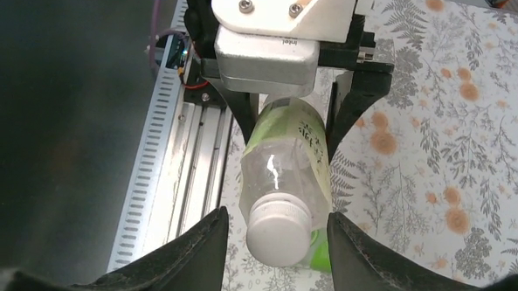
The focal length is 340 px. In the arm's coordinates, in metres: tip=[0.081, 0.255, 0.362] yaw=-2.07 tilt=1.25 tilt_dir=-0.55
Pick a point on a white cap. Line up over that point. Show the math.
White cap: pixel (278, 226)
Spot straight below the gripper: (277, 218)
Error right in the picture ~ 0.001 m
Error up in the picture ~ -0.003 m
Picture right, in the arm's axes = (cos(yaw), sin(yaw)) = (cos(-2.07), sin(-2.07)) = (-0.479, -0.878)
Picture up, in the arm's axes = (-sin(yaw), cos(yaw)) = (0.878, -0.479)
Move = error right * picture right + error up * picture up = 0.001 * (-0.479, -0.878) + (-0.003) * (0.878, -0.479) = (-0.003, 0.001) m
Target = tip + move = (0.081, 0.255) + (-0.003, 0.001) = (0.078, 0.256) m
Distance to move = sqrt((-0.003)**2 + 0.001**2) = 0.003 m
Lined up to begin with (within 0.02 m)? 0.003 < 0.02, so yes
